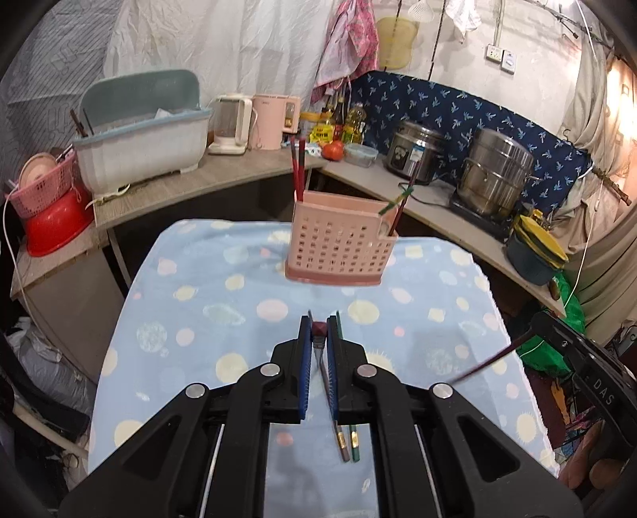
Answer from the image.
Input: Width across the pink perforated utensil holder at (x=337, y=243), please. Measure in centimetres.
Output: 17.9 centimeters
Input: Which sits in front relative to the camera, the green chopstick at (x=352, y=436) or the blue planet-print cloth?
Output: the green chopstick
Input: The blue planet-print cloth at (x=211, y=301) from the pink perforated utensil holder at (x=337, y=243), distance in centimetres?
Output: 22.7 centimeters
